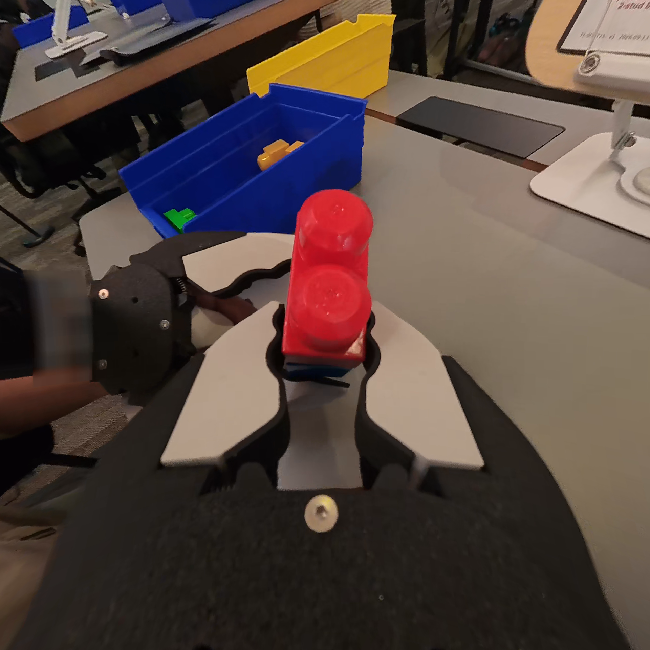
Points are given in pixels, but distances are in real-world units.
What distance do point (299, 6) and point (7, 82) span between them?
4.514 ft

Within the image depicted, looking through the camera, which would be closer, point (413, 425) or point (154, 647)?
point (154, 647)

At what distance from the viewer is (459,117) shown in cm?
47.4

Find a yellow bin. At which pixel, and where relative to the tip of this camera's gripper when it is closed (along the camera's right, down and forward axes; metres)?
[334, 60], offset (0.017, -0.473, 0.353)

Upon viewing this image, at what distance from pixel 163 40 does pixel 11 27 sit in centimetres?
130.6

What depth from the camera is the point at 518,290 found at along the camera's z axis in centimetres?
27.9

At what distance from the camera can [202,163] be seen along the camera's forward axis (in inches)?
17.24

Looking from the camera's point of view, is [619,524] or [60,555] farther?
[619,524]

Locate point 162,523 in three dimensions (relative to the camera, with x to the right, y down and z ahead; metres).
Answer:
(-0.029, 0.035, 0.048)

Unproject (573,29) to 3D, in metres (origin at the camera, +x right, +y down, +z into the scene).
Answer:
(0.219, -0.260, 0.240)

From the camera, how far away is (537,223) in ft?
1.049

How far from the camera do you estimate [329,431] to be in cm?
24.2

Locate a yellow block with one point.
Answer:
(274, 154)

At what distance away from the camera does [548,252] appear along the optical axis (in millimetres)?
296

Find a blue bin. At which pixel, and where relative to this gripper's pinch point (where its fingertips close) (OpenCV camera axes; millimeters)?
(316, 147), offset (-9, -204, 185)

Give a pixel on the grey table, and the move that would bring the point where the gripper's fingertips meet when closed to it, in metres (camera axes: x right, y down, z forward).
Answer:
(492,316), offset (0.166, 0.001, 0.126)

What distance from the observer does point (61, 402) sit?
0.884ft

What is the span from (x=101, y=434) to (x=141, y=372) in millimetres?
1327

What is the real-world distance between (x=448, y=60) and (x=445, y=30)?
654 millimetres

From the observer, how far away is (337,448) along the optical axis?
23.3cm

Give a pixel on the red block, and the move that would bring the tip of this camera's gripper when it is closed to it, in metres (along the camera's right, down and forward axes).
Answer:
(330,281), offset (0.002, -0.004, -0.058)

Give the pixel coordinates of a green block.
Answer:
[177,218]

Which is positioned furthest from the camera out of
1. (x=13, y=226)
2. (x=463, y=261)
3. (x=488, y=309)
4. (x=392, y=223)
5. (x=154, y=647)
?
(x=13, y=226)
